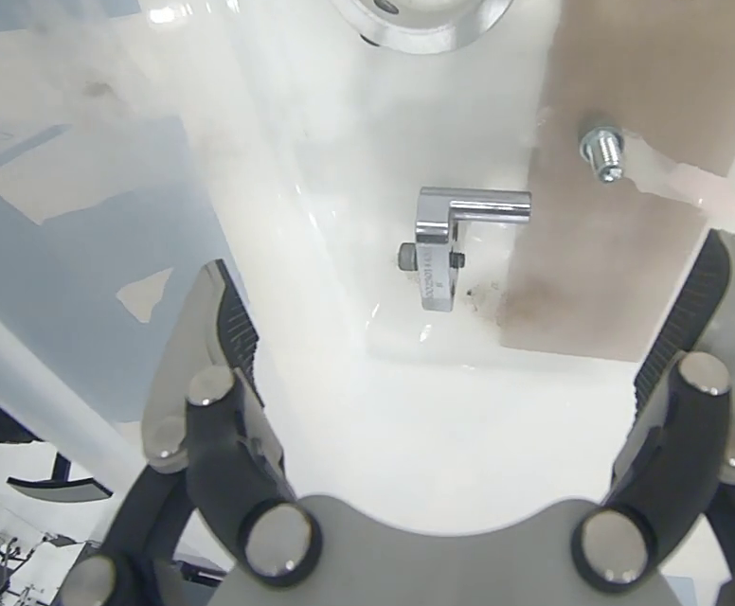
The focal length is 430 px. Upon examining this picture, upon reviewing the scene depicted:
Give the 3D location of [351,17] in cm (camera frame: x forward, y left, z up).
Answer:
(9.9, 0.4, 7.2)

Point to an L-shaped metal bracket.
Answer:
(448, 239)

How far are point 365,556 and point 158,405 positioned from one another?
0.055 m

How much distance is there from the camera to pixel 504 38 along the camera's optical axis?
0.100 metres

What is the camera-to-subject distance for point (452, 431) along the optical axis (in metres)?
0.276

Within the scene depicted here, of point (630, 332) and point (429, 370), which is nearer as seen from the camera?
point (630, 332)

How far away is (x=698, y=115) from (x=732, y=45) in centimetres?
2.0

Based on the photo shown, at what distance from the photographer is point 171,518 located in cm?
9.3

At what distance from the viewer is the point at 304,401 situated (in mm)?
282

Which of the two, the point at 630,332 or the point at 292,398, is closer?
the point at 630,332

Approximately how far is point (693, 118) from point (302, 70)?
120mm

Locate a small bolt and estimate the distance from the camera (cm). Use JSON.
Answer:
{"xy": [602, 145], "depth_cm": 10.5}

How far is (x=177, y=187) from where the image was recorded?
0.172 m

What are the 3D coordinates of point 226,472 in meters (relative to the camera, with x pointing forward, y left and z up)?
(0.081, 0.021, -0.026)

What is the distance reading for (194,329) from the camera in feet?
0.350

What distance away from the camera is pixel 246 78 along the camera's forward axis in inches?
5.12

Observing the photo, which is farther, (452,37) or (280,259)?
(280,259)

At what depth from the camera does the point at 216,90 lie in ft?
0.446
